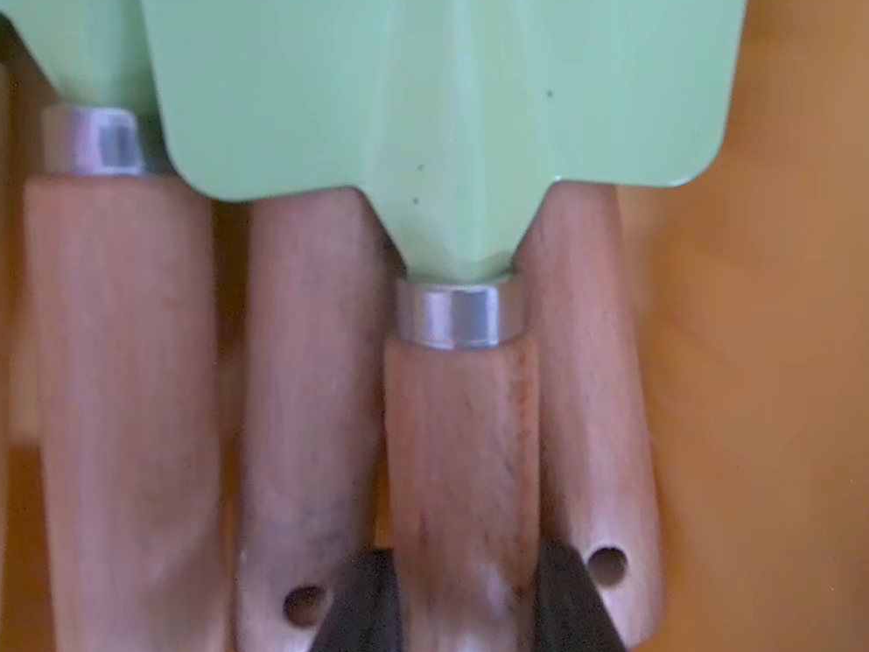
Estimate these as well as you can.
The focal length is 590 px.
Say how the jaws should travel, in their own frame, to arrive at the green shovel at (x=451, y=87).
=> 0.002 m to the left, 0.072 m up and 0.008 m forward
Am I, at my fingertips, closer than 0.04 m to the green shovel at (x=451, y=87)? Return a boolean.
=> false
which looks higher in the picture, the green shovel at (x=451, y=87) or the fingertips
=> the green shovel at (x=451, y=87)
